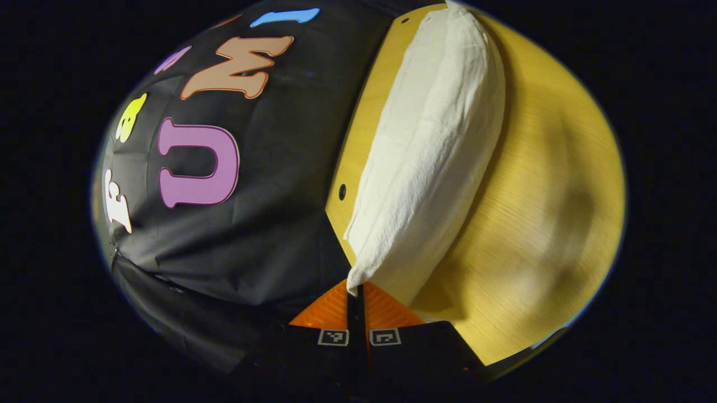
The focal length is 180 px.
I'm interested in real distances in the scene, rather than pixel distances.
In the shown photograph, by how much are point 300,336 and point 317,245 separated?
2.097 feet

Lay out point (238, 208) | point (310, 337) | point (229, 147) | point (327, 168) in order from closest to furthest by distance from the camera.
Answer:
point (310, 337) < point (229, 147) < point (238, 208) < point (327, 168)

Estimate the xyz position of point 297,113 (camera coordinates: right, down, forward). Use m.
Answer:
(-0.182, -0.315, 0.456)

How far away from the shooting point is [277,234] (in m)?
0.594

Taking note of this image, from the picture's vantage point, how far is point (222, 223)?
0.476 m

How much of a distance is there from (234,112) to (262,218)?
0.407m

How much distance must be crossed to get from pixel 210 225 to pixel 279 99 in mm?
509

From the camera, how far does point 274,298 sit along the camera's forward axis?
59.9cm

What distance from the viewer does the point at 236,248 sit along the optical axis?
51.8 centimetres

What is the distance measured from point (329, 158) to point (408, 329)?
60.2 centimetres

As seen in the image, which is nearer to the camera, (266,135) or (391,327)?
(391,327)

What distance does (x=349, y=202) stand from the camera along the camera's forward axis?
0.520 meters

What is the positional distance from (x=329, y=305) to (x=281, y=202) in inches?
21.10

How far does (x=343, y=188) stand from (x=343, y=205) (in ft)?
0.208

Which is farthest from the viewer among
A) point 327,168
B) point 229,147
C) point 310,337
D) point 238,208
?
point 327,168

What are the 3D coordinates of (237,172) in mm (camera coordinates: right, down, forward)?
(-364, -113, 450)

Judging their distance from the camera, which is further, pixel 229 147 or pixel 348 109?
pixel 348 109

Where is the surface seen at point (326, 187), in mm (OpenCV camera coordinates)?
(-112, -73, 649)

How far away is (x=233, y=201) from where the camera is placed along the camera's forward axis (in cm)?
47.9

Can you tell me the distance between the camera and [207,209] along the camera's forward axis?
0.438 meters

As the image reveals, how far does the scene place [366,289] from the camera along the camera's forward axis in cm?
12.2

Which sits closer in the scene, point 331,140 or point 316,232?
point 331,140

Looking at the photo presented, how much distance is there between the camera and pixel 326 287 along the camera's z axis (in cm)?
71.7
